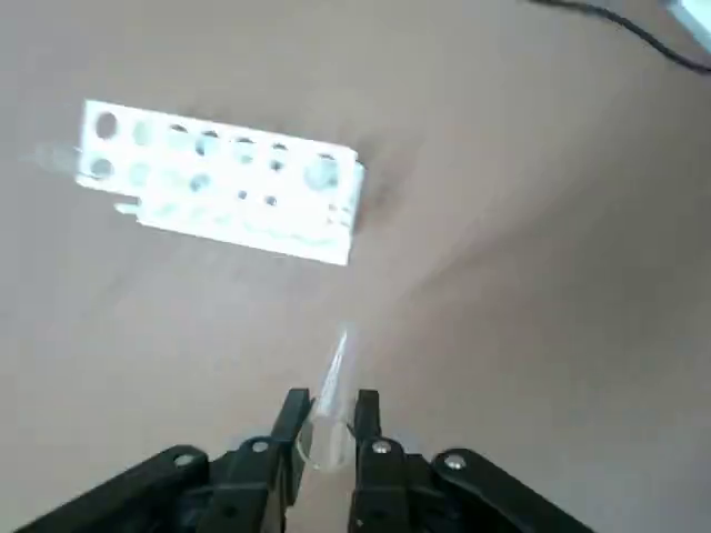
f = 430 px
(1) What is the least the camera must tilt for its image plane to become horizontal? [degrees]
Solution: 8 deg.
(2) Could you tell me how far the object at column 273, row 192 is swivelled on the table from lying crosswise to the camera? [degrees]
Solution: 11 deg.
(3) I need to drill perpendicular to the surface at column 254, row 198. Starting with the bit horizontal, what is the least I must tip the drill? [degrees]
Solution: 89 deg.
